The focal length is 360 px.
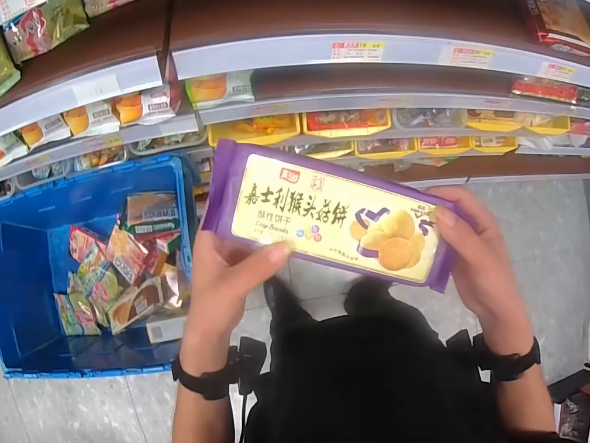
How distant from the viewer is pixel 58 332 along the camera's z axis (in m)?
0.862

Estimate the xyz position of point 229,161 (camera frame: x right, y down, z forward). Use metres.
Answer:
(-0.056, -0.050, 0.297)

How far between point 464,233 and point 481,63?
0.300 meters

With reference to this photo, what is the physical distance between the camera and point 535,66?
0.417m

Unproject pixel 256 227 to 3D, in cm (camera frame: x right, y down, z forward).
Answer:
(-3.2, 0.5, 29.7)

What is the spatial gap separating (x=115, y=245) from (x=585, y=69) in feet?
3.403

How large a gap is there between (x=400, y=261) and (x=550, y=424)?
0.297 m

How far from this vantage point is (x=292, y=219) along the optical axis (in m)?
0.293

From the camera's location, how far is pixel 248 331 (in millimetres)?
1375

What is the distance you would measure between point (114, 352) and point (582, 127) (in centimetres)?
142.4

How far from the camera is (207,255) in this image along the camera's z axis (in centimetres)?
31.0

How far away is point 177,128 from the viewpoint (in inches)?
21.93

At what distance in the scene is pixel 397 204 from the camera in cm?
28.2

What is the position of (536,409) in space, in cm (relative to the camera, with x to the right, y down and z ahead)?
(26.9, 21.4, 29.8)

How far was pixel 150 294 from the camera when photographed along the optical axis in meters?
0.819

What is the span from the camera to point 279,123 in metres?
0.709
